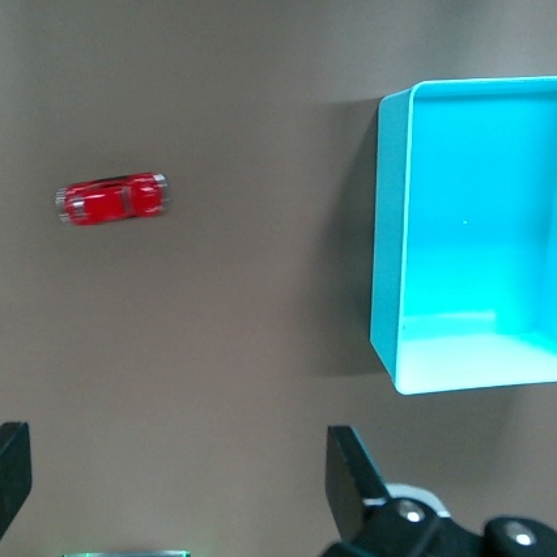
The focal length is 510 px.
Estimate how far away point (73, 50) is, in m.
0.52
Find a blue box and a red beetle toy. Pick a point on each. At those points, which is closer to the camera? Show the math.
Blue box: pixel (505, 173), depth ≈ 58.8 cm
Red beetle toy: pixel (110, 199), depth ≈ 53.3 cm
Comparison: 53.3 < 58.8
Closer to the camera: red beetle toy
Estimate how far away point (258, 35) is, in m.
0.53
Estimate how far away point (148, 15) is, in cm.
51.4
